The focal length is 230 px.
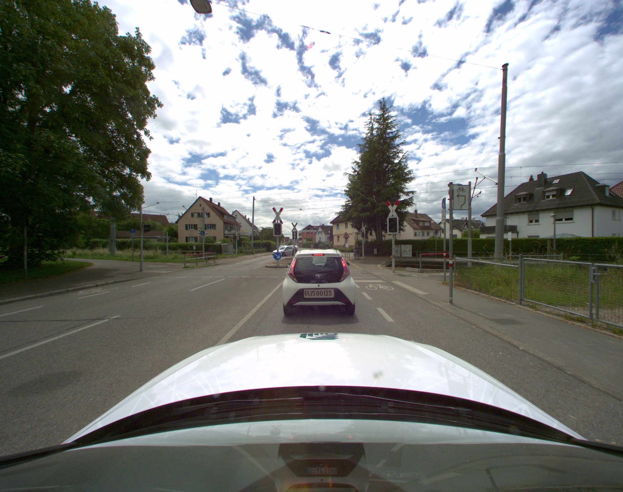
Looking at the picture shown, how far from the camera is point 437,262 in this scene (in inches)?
856

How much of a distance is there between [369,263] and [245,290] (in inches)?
606

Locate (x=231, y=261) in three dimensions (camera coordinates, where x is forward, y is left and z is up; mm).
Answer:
(23514, 8504, -1719)

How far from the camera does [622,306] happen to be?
5291mm

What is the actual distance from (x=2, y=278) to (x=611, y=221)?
169 ft

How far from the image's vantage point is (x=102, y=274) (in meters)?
12.7

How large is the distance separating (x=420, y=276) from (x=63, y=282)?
15.9 m

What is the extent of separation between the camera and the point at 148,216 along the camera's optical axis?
75.7 meters

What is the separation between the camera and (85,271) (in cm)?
1369

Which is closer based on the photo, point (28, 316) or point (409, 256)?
point (28, 316)

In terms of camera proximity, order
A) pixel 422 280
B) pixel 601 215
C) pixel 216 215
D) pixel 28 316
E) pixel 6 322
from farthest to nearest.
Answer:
pixel 216 215, pixel 601 215, pixel 422 280, pixel 28 316, pixel 6 322

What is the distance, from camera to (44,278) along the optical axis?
35.3ft

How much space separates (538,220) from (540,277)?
32.6 metres

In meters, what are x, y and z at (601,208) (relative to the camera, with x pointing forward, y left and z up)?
(26.45, -32.39, 4.04)

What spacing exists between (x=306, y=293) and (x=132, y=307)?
4700mm

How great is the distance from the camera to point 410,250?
84.8 feet

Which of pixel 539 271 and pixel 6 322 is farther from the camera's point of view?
pixel 539 271

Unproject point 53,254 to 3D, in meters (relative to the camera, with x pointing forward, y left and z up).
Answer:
(13.24, 14.90, -0.55)

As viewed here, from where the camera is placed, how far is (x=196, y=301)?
6660 mm

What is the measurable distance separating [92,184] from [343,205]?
21.7 m

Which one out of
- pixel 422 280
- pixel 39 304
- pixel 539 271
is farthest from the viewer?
pixel 422 280

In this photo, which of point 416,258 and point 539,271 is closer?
point 539,271

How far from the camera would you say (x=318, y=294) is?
502 cm
